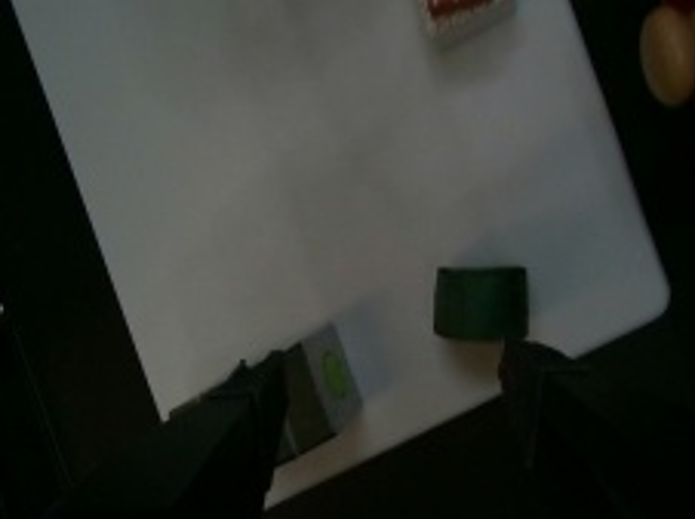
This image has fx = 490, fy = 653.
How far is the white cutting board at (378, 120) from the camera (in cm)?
25.6
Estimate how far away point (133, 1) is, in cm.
26.4
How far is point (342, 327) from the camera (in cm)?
24.5
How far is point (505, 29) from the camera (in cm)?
20.7
